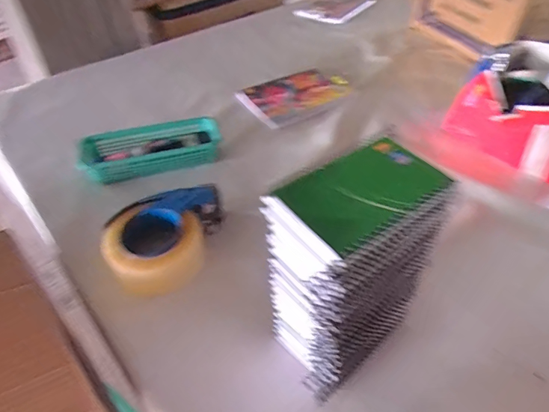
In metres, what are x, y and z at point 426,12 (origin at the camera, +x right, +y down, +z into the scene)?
(0.360, -0.457, 1.000)

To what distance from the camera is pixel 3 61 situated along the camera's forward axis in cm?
181.3

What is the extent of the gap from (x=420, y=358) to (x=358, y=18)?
912mm

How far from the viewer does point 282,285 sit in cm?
41.4

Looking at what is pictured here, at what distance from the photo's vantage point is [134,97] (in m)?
1.113

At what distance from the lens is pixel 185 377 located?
0.651 m

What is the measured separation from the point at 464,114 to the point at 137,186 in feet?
1.793

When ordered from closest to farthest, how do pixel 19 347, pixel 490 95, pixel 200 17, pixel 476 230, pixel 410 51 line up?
pixel 19 347 → pixel 476 230 → pixel 490 95 → pixel 410 51 → pixel 200 17

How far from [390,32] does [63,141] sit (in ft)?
2.868

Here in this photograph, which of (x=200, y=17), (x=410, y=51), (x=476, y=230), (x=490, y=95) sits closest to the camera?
(x=476, y=230)

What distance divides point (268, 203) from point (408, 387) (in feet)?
0.863

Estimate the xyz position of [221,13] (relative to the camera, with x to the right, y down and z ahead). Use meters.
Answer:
(-0.153, -0.557, 1.228)

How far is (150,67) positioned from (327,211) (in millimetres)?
845

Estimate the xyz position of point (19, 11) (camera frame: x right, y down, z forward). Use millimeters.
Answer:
(-635, -482, 1050)

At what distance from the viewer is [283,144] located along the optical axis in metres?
0.743

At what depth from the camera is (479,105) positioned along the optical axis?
0.662 meters

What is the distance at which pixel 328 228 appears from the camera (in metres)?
0.380

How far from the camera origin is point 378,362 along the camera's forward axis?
1.495 feet

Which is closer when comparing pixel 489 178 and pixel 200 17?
pixel 489 178

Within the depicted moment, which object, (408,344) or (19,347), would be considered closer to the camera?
(19,347)

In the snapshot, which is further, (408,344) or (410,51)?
(410,51)

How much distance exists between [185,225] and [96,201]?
20.4cm

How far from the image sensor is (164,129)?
690 mm
